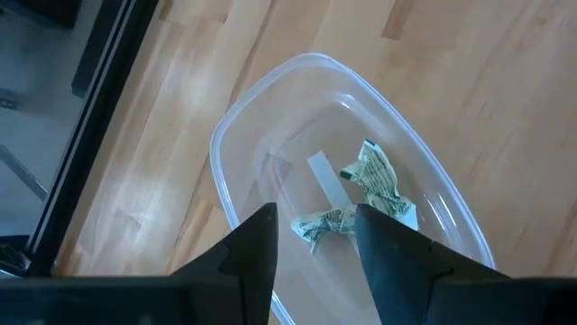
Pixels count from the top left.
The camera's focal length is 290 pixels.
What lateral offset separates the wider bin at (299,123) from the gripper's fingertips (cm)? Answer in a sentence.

It comes to 0.5 cm to the left.

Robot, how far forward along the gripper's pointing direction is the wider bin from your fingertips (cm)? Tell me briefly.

9.4 cm ahead.

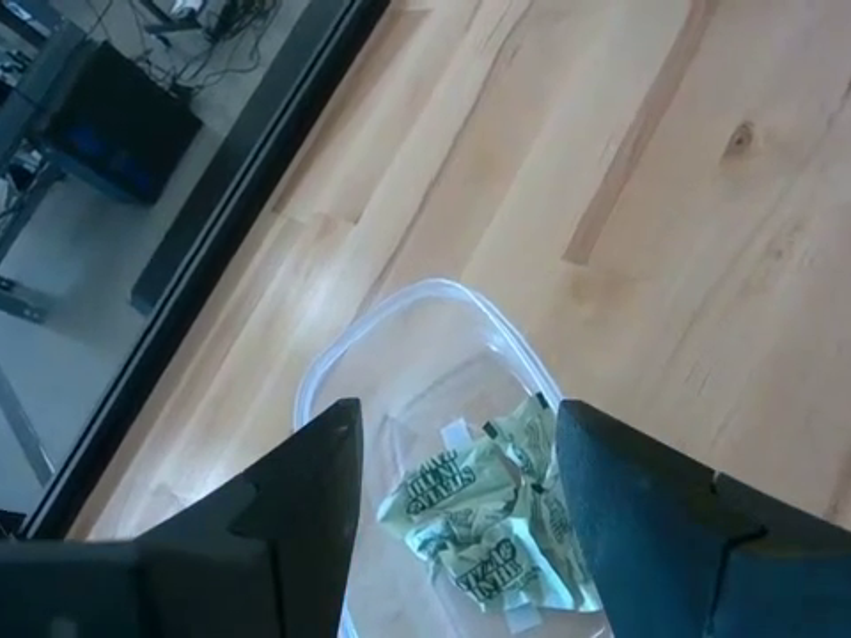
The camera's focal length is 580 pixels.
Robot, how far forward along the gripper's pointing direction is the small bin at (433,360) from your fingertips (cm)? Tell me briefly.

14.0 cm ahead.

